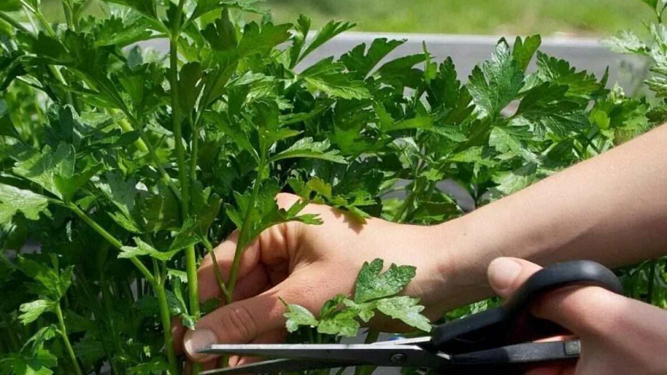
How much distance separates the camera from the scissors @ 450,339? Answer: 587 millimetres
